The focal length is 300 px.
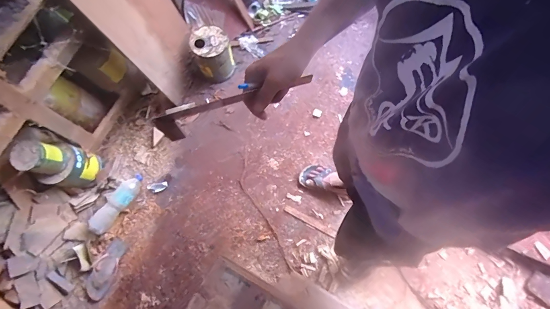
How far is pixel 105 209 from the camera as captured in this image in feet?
4.147

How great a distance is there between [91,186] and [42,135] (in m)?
0.301

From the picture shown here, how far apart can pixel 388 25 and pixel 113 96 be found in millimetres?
1378

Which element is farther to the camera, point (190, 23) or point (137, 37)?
point (190, 23)

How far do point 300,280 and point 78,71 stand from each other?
114.9 cm

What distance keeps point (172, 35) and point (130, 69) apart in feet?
0.762

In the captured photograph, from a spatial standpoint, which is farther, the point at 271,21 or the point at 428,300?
the point at 271,21

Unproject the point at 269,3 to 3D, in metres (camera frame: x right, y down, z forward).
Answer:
(-0.025, -0.780, 1.562)

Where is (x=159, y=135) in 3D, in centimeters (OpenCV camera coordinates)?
(-52.5, -8.6, 138.9)

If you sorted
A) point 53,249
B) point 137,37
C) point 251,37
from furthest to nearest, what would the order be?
point 251,37, point 53,249, point 137,37

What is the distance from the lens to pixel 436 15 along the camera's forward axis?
0.217 m

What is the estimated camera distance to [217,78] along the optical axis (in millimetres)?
1417

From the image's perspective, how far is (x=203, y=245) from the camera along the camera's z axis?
4.191ft

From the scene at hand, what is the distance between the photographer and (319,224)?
128.9 centimetres

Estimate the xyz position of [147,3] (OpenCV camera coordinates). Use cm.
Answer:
(-48.1, -57.2, 115.1)

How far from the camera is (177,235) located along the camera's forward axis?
130.3cm

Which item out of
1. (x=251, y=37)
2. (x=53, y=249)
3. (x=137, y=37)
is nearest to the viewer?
(x=137, y=37)

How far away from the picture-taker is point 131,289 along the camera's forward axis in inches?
49.02

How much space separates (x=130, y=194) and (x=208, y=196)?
1.079 ft

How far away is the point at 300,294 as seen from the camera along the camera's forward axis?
1194mm

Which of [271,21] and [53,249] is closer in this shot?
[53,249]

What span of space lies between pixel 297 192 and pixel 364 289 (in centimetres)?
47.4

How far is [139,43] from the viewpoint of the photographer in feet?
3.760
